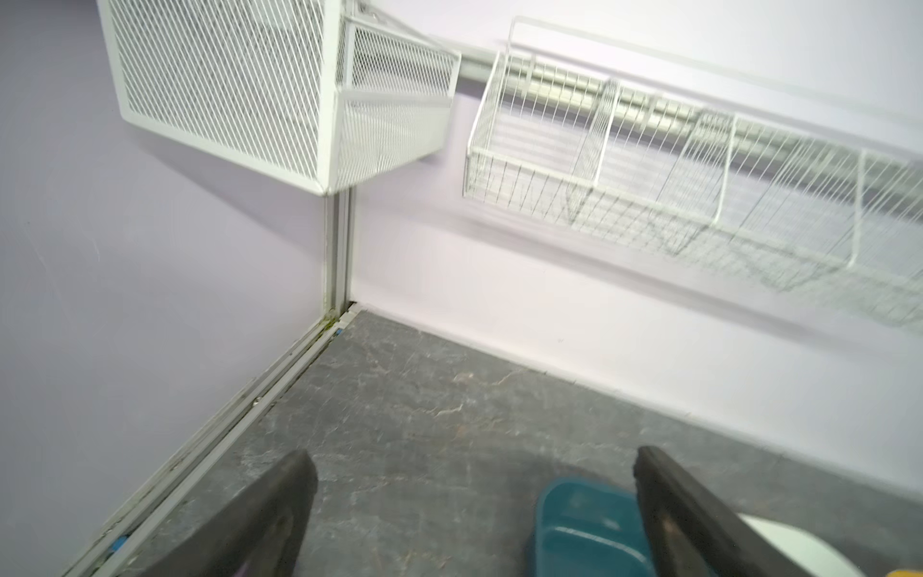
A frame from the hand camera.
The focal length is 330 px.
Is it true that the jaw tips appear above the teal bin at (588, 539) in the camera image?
Yes
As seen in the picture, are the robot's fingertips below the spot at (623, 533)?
No
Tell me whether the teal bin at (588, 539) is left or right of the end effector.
Right
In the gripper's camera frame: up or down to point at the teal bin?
Down
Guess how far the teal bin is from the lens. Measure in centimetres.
Approx. 33.6 cm
